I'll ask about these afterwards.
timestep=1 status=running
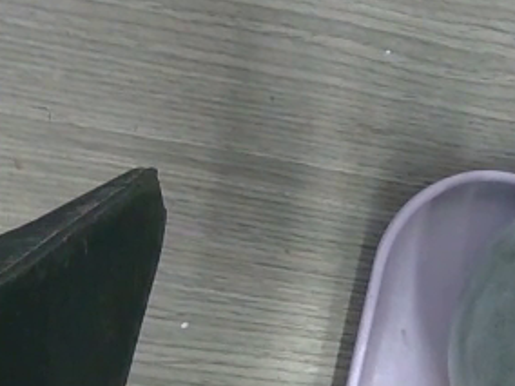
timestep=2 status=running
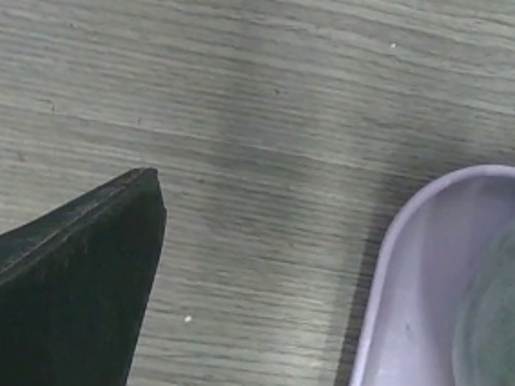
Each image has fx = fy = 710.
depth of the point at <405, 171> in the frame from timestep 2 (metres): 0.22
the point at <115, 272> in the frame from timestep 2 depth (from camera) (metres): 0.13
